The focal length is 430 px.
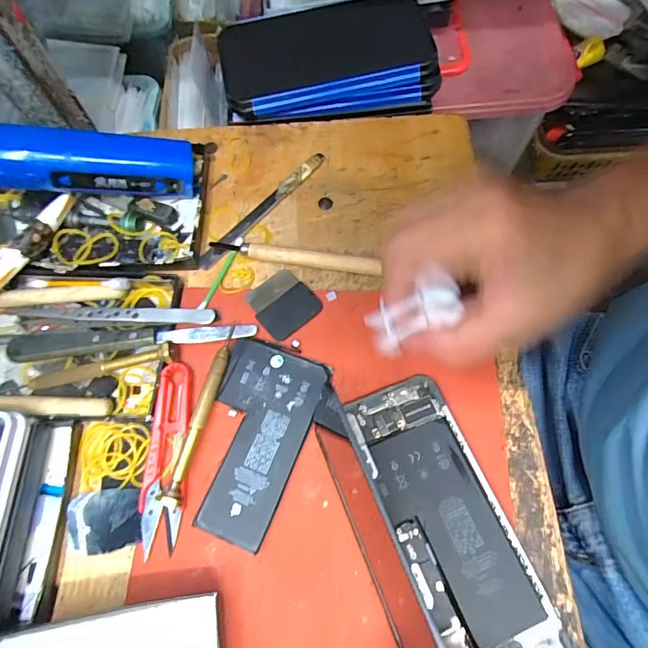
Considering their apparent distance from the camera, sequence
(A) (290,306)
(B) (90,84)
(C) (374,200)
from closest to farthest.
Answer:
(A) (290,306)
(C) (374,200)
(B) (90,84)

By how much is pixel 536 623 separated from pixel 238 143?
365mm

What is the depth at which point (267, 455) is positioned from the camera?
24.6 centimetres

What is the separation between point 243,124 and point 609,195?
273mm

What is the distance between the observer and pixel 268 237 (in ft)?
1.036

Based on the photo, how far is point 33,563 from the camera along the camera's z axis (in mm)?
236

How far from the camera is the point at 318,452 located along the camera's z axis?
249 mm

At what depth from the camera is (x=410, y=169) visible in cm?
33.5

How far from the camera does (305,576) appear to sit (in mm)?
227

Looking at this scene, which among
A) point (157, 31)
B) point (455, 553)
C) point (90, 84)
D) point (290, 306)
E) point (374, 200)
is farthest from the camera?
point (157, 31)

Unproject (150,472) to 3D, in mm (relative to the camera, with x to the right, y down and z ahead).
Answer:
(-97, 83, 243)

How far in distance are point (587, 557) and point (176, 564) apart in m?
0.314

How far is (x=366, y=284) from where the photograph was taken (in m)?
0.299

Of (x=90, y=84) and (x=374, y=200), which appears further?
(x=90, y=84)

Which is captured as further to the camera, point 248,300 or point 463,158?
point 463,158

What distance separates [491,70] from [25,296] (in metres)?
0.435

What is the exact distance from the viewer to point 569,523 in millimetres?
360

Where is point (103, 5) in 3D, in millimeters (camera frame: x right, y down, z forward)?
(-262, -378, 516)

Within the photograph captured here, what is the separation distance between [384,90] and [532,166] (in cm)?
27.3

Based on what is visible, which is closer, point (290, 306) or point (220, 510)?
point (220, 510)

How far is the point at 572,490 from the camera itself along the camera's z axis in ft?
1.180

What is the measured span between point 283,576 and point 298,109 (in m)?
0.334

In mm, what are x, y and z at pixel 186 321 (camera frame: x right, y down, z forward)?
(-86, -2, 273)
